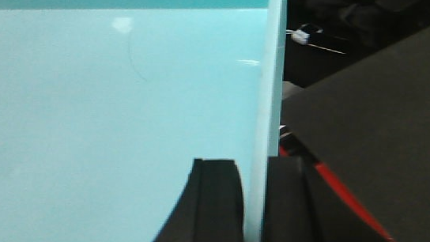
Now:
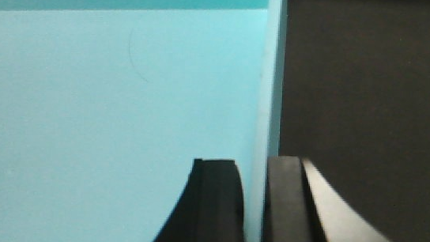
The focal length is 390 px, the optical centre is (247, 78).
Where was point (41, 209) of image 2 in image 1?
[28, 209]
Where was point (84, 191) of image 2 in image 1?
[73, 190]
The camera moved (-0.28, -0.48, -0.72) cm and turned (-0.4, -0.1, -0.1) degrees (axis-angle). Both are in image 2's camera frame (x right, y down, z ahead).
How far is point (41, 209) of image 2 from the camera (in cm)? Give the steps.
Match in image 1: (28, 209)
Lens distortion: small
Without the rotation = (28, 209) rotated by (0.4, 0.1, 0.1) degrees = (29, 205)
Disparity in x = 29 − 41 = -12 px
Pixels from centre = 29 − 247 = -218 px
Depth = (focal length × move right − pixels from centre × move ahead) ÷ disparity = (390 × (-0.28) − (-218) × (-0.72)) ÷ (-12) = (-109.2 − 156.96) ÷ (-12) = -266.16 ÷ (-12) = 22.2 cm
